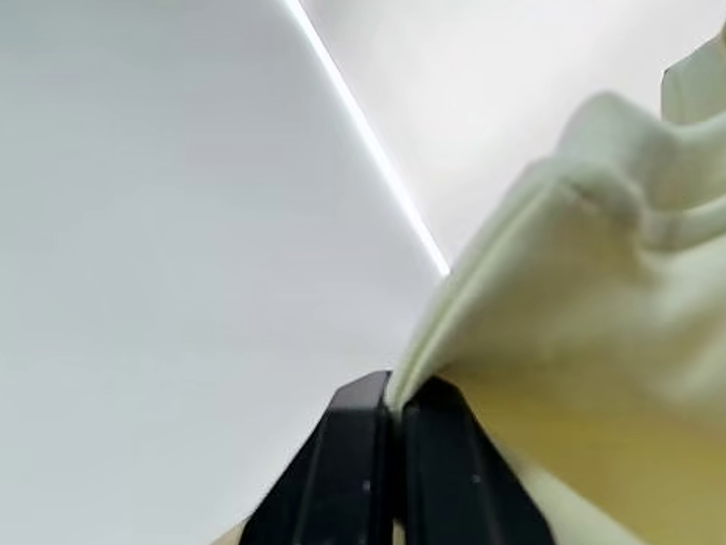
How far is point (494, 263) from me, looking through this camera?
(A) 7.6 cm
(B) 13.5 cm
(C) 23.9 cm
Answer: (A) 7.6 cm
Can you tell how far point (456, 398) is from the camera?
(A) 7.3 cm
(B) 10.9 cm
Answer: (A) 7.3 cm
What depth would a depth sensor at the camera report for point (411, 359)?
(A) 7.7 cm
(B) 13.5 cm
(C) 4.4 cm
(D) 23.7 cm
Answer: (A) 7.7 cm
